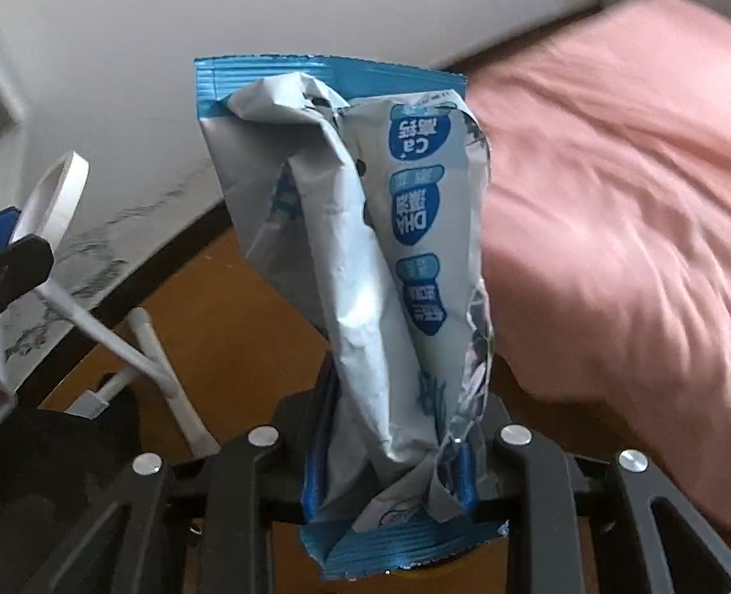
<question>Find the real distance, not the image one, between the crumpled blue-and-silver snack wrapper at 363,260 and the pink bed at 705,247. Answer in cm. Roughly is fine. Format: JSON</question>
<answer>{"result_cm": 52}</answer>
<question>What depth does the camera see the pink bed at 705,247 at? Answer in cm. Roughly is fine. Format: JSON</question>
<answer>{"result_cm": 35}</answer>
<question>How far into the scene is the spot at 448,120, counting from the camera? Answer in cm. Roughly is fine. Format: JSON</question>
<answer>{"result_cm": 7}</answer>
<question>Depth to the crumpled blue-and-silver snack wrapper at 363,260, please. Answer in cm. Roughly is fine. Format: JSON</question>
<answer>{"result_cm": 7}</answer>
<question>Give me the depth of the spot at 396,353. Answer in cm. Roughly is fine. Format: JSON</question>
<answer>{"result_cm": 8}</answer>
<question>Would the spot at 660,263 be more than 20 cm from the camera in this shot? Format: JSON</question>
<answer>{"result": true}</answer>
